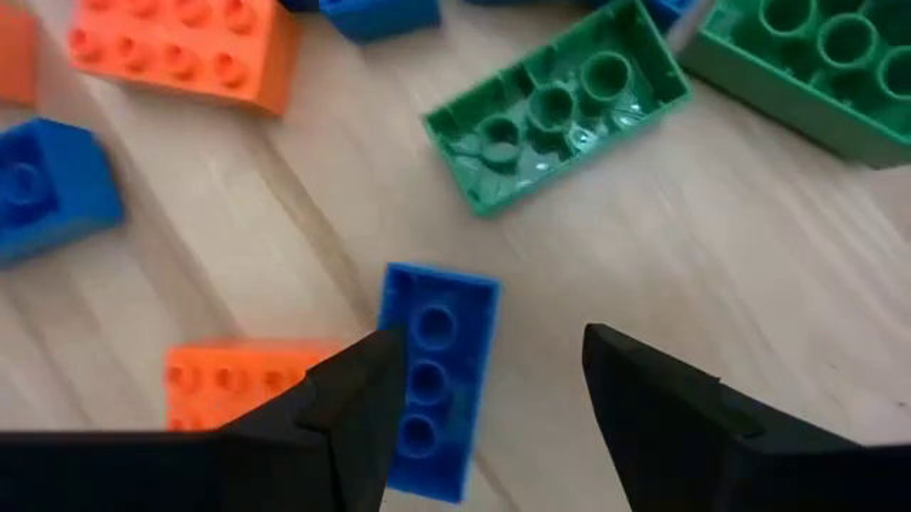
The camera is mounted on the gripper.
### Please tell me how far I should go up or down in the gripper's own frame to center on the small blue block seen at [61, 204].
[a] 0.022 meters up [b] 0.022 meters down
[a]

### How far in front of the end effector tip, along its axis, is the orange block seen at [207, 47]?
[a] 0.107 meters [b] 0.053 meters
[b]

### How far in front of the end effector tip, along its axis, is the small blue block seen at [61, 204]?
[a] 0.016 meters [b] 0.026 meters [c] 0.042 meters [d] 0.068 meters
[c]

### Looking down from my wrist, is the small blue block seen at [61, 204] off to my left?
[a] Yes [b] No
[a]

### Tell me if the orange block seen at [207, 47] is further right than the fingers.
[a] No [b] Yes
[a]

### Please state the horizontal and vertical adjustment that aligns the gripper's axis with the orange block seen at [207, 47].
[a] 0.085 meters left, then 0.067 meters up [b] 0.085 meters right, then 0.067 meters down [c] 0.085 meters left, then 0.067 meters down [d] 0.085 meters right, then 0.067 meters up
[a]

